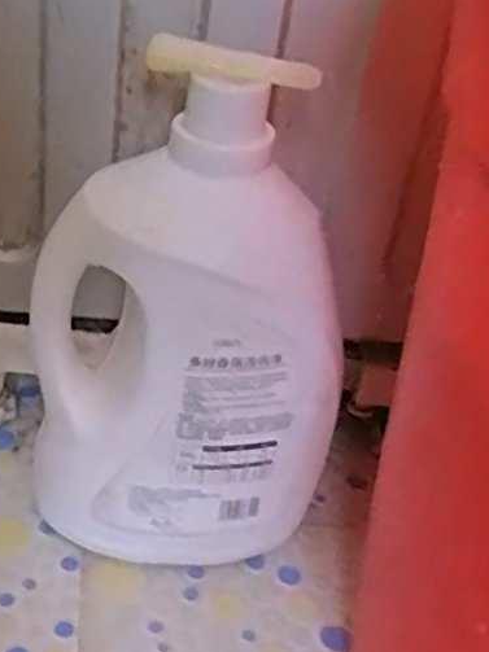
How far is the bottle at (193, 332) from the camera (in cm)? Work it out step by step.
Edge pixels: (179, 36), (179, 564)
Physical span ≈ 34.5 cm
Span in pixels = 564 − 36 = 528 px
Focal length ≈ 860 px
Distance from the camera = focal length × physical span / span in pixels = 860 × 34.5 / 528 = 56.2 cm
